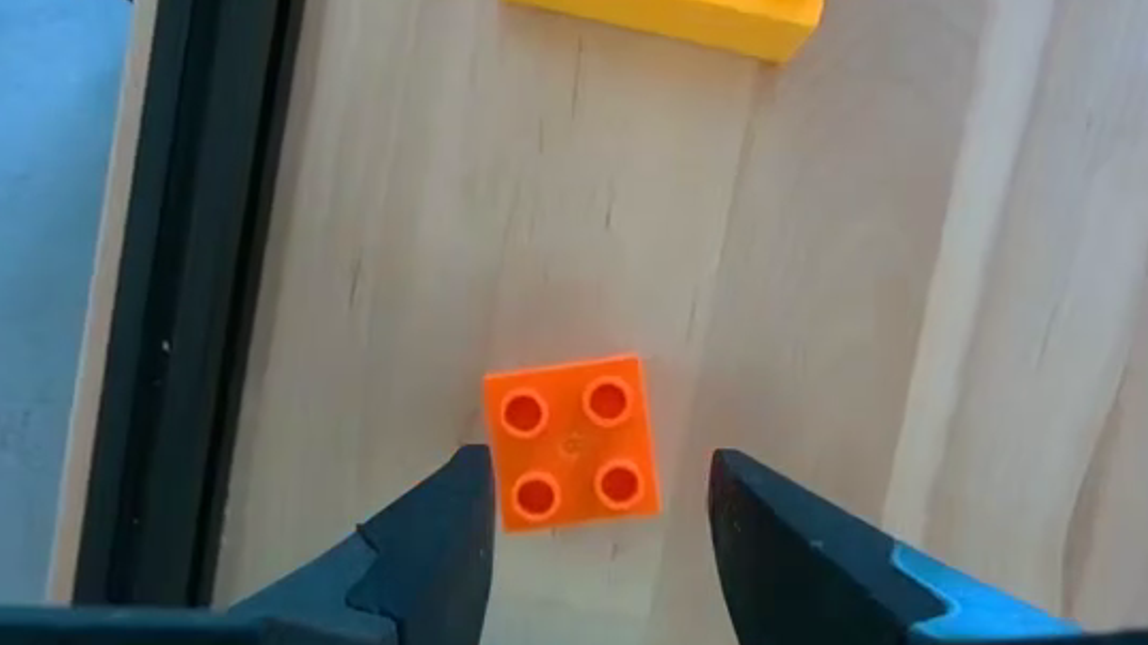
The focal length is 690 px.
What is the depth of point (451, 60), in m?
0.155
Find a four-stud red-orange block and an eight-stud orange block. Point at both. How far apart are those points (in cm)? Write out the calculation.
Four-stud red-orange block: at (570, 441), depth ≈ 13.8 cm
Eight-stud orange block: at (737, 9), depth ≈ 13.5 cm
Difference in the image plane ≈ 9.1 cm
Depth difference = 13.8 - 13.5 = 0.3 cm
Total distance = sqrt(difference in the image plane^2 + depth difference^2) = sqrt(9.1^2 + 0.3^2) = 9.1 cm
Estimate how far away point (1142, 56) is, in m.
0.152
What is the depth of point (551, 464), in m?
0.138
